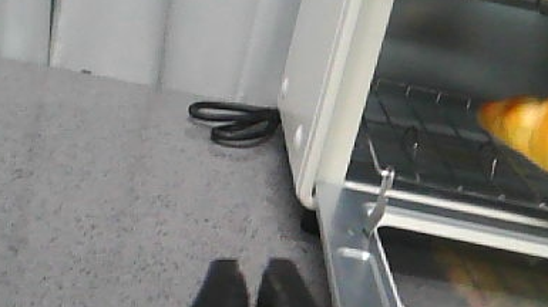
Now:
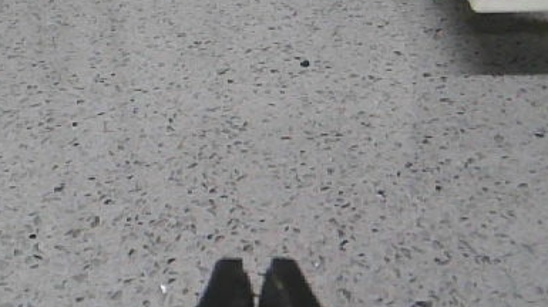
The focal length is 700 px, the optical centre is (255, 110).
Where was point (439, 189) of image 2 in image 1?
out of view
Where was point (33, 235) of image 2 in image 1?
out of view
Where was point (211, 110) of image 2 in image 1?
out of view
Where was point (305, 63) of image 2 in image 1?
out of view
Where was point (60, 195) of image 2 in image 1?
out of view
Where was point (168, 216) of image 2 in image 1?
out of view
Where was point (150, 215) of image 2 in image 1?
out of view
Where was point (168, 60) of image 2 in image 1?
out of view
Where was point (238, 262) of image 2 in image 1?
on the gripper
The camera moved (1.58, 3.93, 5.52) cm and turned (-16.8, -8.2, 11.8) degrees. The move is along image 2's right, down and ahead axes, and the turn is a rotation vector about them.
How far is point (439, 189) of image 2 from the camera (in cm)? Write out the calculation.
Same point in image 1: out of view, so can't triangulate
Depth ≈ 20.3 cm
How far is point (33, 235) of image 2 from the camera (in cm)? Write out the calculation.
Same point in image 1: out of view, so can't triangulate
Depth ≈ 19.5 cm
